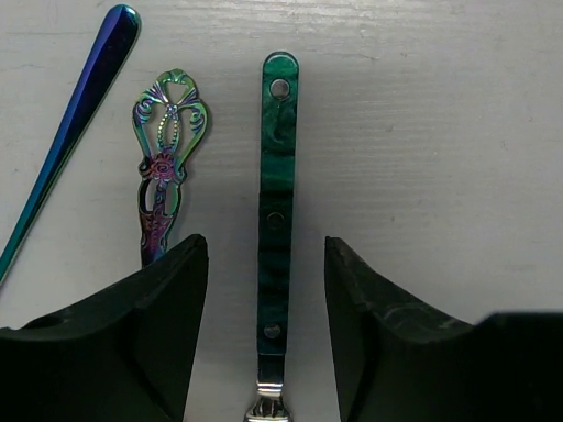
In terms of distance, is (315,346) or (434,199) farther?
(315,346)

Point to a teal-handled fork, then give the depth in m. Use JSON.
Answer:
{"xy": [277, 204], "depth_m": 0.153}

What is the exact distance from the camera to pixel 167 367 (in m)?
0.101

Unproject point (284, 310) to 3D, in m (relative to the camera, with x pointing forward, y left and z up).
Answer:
(0.168, -0.001, -0.038)

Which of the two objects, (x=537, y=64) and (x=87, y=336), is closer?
(x=87, y=336)

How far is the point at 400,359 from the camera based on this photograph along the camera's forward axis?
5.6 cm

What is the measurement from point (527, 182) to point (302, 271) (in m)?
0.091

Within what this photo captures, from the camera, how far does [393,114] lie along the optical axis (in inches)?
5.93

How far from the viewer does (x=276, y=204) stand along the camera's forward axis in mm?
153

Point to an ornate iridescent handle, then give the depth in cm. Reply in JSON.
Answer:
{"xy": [165, 150], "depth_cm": 15.2}

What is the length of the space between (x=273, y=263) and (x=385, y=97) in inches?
2.82

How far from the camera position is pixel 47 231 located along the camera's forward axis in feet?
0.552

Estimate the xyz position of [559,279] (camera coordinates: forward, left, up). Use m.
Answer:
(0.173, -0.112, -0.028)

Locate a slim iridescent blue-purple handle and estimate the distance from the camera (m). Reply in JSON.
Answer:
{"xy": [68, 140], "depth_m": 0.155}

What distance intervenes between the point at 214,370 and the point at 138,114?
0.114 metres

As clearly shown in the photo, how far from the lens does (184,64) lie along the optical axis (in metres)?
0.145

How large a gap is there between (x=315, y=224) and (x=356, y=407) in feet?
0.280

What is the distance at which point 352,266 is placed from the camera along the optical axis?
11.2 centimetres

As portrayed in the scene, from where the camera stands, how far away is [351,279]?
101 mm
